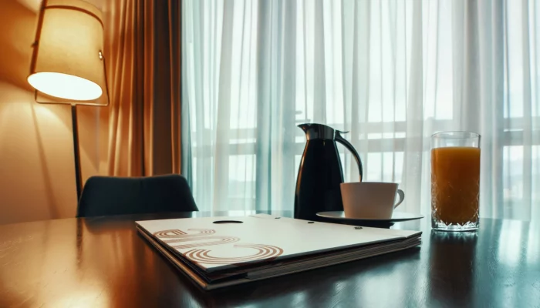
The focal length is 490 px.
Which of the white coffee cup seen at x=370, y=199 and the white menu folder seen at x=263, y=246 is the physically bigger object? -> The white menu folder.
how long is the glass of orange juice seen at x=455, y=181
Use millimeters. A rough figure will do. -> 157 mm.
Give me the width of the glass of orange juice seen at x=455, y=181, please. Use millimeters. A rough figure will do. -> 76 mm.
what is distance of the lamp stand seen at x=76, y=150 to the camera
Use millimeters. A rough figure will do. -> 2151 mm.
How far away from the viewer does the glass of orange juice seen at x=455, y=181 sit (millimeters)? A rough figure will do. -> 778 mm.
